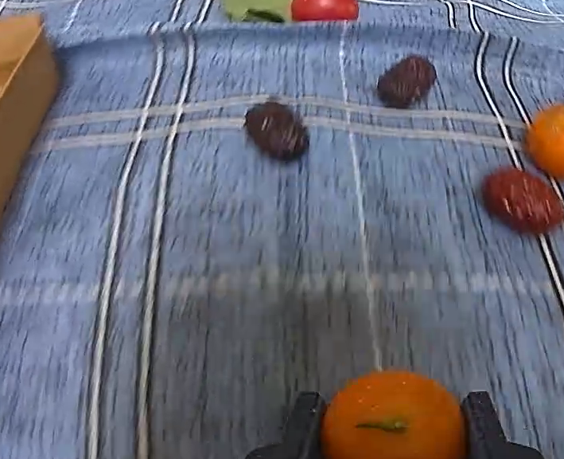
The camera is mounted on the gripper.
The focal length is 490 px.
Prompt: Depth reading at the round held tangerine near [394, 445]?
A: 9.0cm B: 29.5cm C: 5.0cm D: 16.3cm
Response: A: 9.0cm

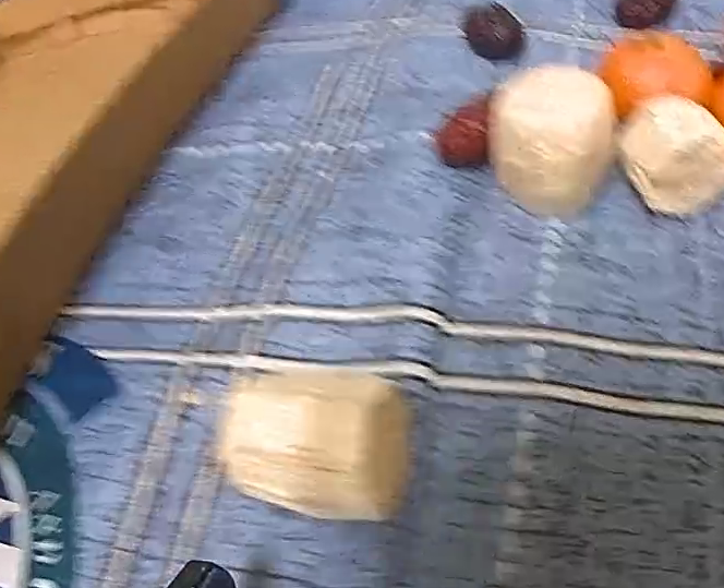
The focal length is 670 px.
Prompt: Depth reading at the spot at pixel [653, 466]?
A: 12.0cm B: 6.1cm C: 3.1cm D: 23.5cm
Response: A: 12.0cm

